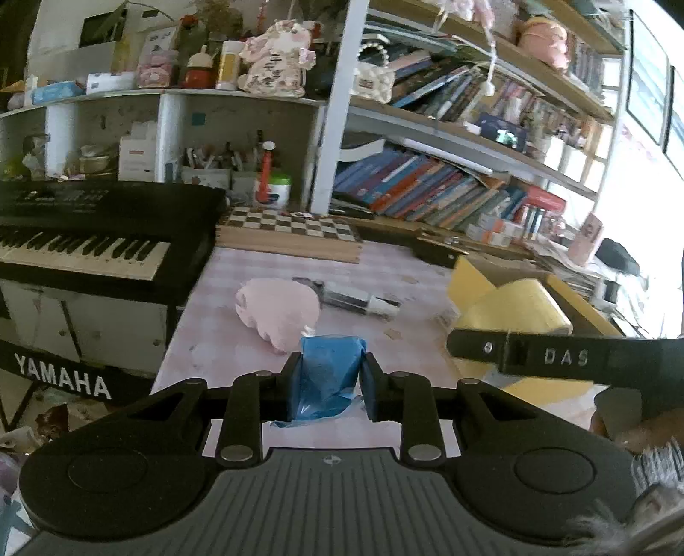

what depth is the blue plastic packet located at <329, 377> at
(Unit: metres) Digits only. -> 0.135
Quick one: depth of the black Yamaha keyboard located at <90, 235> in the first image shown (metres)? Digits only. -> 0.487
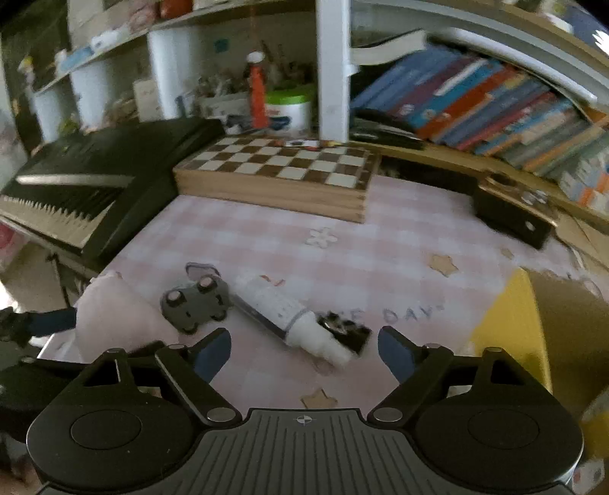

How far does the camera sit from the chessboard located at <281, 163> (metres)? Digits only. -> 0.360
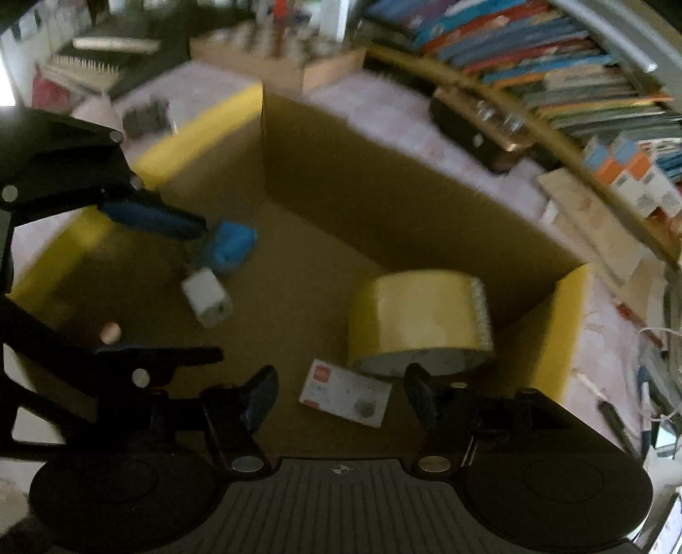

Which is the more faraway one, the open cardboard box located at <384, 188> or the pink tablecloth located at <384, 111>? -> pink tablecloth
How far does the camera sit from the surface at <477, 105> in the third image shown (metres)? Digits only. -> 0.312
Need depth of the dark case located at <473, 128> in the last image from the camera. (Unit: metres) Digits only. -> 0.312
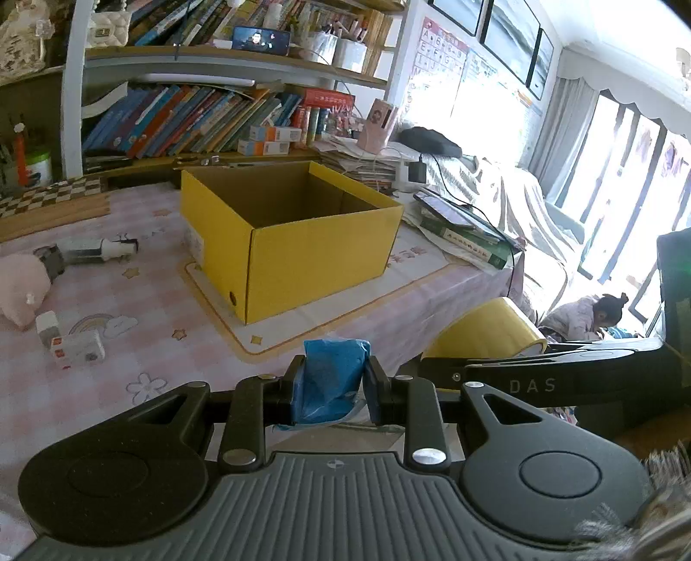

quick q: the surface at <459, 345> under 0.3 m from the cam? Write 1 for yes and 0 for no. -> 1
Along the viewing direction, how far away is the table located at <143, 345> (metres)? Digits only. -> 0.283
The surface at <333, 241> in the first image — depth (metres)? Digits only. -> 0.604
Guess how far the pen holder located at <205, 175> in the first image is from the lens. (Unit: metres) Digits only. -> 0.762
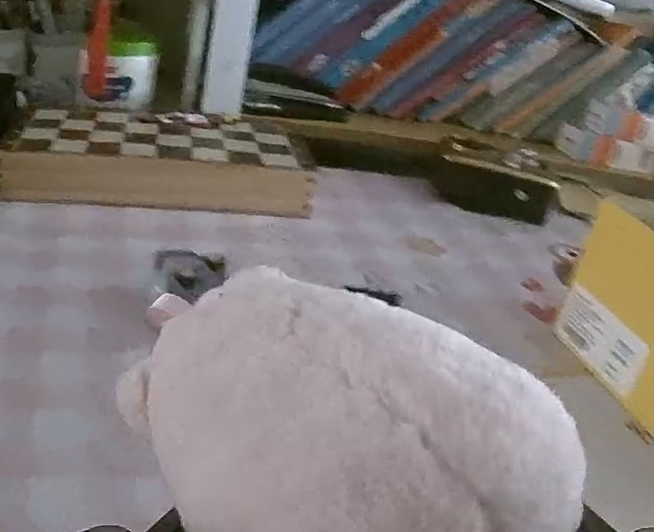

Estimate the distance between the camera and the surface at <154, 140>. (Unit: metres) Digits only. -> 0.616
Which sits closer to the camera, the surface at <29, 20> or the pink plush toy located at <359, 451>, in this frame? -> pink plush toy located at <359, 451>
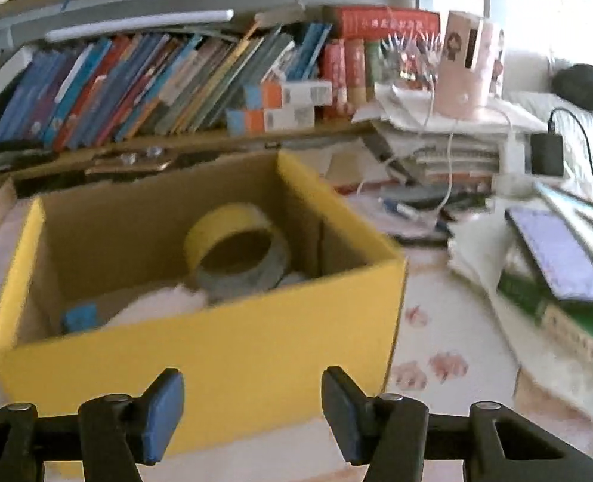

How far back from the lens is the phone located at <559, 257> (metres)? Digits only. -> 0.365
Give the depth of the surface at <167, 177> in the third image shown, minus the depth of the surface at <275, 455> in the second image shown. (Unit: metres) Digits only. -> 0.113
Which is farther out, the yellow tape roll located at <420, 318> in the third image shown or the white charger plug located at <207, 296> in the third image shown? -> white charger plug
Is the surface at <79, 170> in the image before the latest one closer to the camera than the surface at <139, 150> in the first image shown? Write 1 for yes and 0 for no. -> 1
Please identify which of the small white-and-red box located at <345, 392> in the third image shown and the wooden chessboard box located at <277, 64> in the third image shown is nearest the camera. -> small white-and-red box
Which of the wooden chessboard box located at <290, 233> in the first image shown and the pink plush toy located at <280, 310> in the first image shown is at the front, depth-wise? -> pink plush toy
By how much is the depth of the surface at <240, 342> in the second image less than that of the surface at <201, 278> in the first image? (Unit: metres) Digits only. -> 0.252
